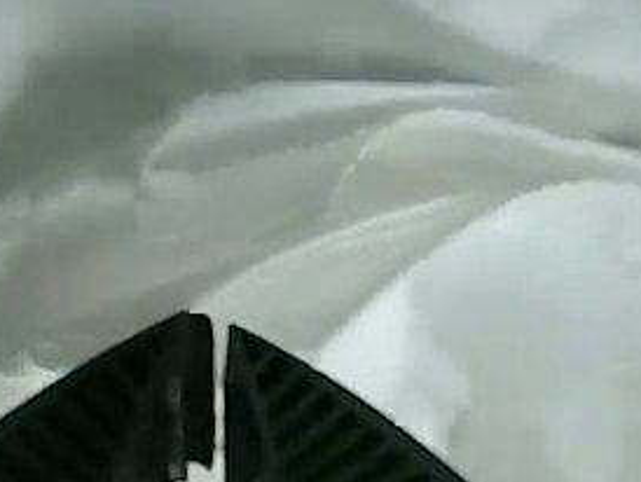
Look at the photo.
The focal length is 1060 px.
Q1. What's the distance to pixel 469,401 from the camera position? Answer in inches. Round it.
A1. About 8 inches.

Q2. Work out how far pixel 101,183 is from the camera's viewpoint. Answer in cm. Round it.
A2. About 18 centimetres.

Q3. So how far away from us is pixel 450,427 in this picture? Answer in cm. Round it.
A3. About 21 centimetres.

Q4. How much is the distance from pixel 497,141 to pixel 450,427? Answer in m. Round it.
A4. About 0.06 metres.

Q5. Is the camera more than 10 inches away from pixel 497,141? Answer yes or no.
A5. No.

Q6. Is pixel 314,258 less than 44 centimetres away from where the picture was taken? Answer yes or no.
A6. Yes.

